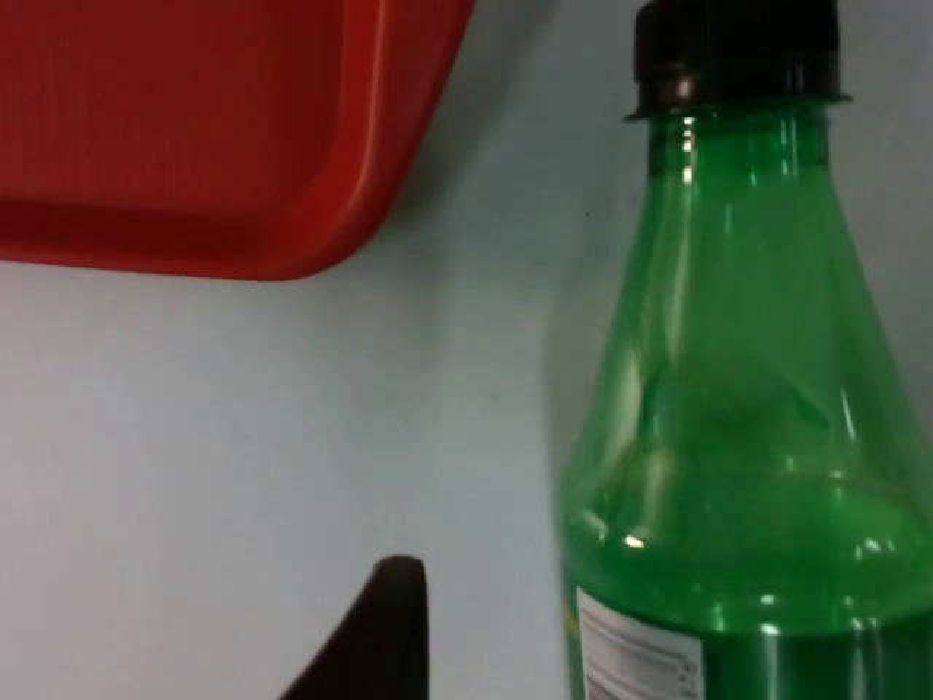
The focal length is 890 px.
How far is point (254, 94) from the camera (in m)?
0.175
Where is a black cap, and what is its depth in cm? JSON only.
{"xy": [704, 51], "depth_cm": 13.7}
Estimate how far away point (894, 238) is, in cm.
17.3
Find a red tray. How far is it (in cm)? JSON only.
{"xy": [185, 137], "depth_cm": 17.8}
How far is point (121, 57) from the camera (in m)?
0.176
